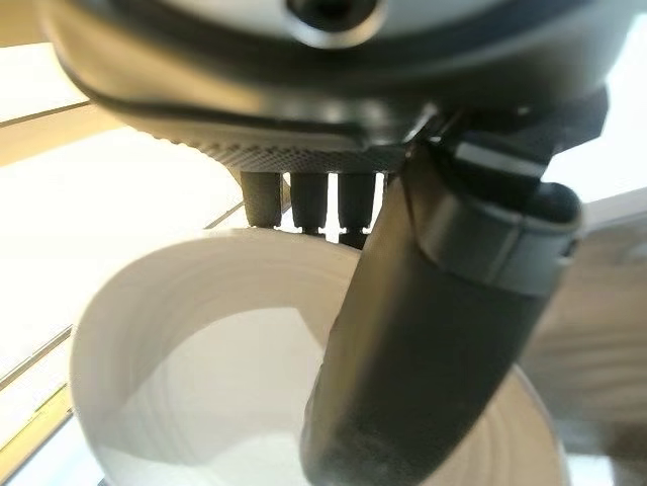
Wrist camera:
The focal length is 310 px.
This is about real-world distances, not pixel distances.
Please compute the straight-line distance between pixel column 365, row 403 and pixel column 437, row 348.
A straight line from pixel column 365, row 403 to pixel column 437, row 348 would be 24 millimeters long.
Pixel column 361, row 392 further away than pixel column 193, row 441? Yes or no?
no
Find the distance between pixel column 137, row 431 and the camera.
The distance from the camera to pixel column 137, row 431 is 156 millimeters.
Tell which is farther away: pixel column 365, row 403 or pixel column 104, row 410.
Measured from the camera, the farther of pixel column 365, row 403 and pixel column 104, row 410 is pixel column 104, row 410.
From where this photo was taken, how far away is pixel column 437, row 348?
The distance from the camera to pixel column 437, row 348 is 61 millimeters.
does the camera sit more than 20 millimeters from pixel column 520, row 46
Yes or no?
yes
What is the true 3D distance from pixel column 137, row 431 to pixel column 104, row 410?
The direct distance between pixel column 137, row 431 and pixel column 104, row 410 works out to 22 millimeters.
